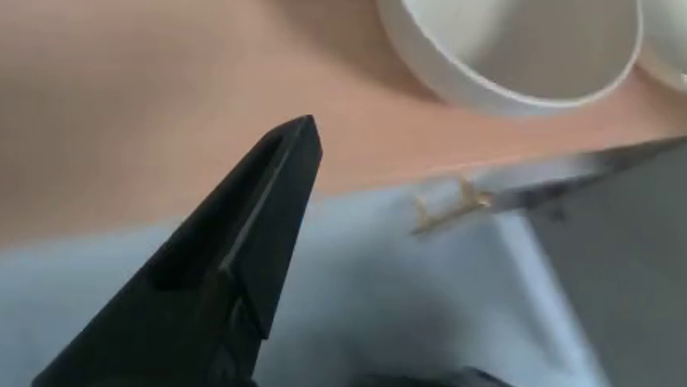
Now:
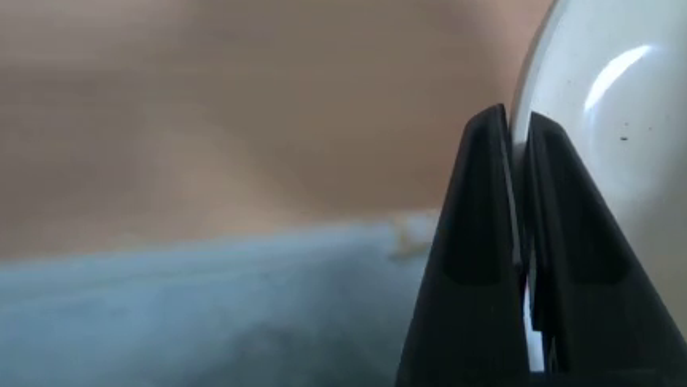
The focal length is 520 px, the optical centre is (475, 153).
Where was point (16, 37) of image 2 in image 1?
[164, 68]
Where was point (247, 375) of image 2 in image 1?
[285, 380]
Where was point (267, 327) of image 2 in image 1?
[300, 334]
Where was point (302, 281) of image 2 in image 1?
[328, 289]
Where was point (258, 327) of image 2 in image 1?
[291, 335]
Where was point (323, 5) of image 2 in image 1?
[361, 26]
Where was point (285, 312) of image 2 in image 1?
[315, 320]
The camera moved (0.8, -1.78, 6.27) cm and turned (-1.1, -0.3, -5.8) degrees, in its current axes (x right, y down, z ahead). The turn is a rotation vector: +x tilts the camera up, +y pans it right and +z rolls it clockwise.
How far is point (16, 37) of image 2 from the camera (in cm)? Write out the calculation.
Same point in image 1: (164, 68)
Lens distortion: too large to triangulate
Depth by eye ~ 14.1 cm
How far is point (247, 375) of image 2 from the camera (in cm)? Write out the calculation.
Same point in image 1: (285, 380)
Lens distortion: small
Without the rotation = (285, 380) rotated by (1.1, 0.3, 5.8) degrees = (268, 348)
Shift in y = 348 - 375 = -27 px
Pixels from centre = 348 - 153 = 195 px
Depth = (focal length * move down - pixels from centre * move ahead) / shift = (520 * (-1.78) - 195 * 6.27) / (-27) = (-925.6 - 1222.65) / (-27) = -2148.25 / (-27) = 79.6 cm
